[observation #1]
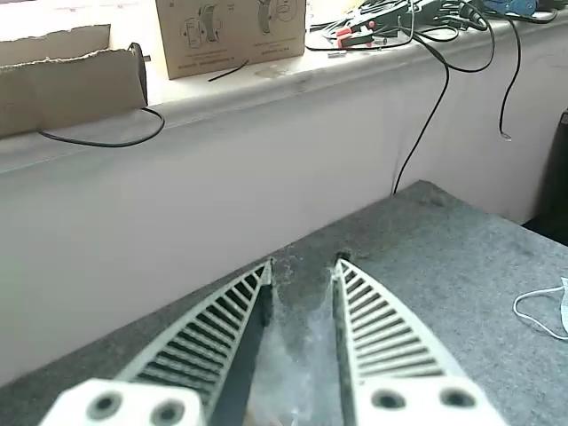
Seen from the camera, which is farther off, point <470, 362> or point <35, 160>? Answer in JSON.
{"value": "point <470, 362>"}
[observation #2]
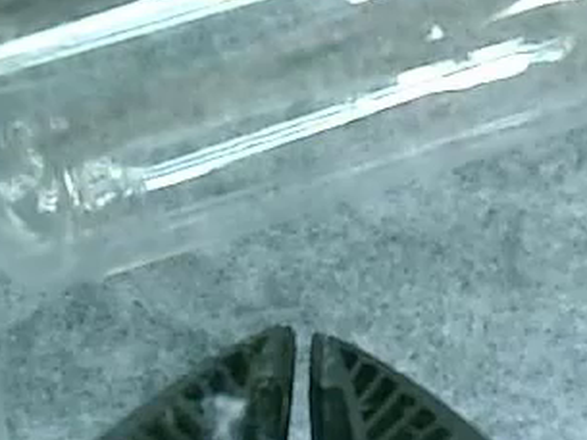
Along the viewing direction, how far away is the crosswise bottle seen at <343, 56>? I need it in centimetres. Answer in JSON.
{"value_cm": 14.1}
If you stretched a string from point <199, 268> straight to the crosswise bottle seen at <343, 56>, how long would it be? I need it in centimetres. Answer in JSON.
{"value_cm": 4.2}
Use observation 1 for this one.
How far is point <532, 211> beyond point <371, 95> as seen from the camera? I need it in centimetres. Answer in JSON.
{"value_cm": 58.6}
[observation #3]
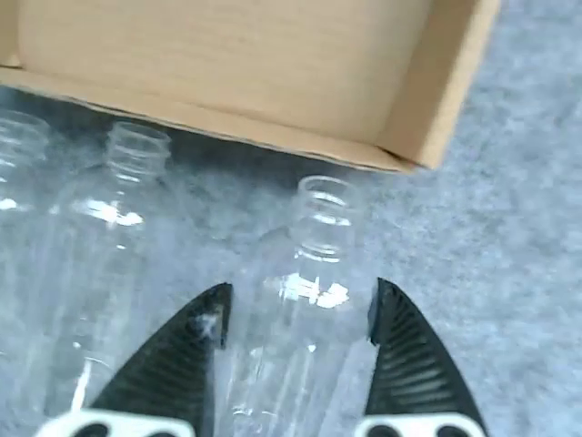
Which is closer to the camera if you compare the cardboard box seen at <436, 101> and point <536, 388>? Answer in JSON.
{"value": "cardboard box seen at <436, 101>"}
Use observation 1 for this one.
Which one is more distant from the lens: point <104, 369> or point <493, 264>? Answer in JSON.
{"value": "point <493, 264>"}
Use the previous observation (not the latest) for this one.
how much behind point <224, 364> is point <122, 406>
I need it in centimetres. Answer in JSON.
{"value_cm": 2.6}
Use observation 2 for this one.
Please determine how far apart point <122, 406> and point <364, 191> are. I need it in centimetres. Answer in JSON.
{"value_cm": 5.1}
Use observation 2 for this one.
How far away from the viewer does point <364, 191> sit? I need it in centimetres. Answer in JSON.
{"value_cm": 13.9}
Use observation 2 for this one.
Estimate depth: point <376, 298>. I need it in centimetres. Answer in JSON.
{"value_cm": 13.7}
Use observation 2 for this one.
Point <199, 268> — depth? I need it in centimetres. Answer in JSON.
{"value_cm": 14.1}
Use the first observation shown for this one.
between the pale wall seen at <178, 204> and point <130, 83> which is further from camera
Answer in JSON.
{"value": "pale wall seen at <178, 204>"}
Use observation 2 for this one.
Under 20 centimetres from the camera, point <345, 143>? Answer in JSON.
{"value": true}
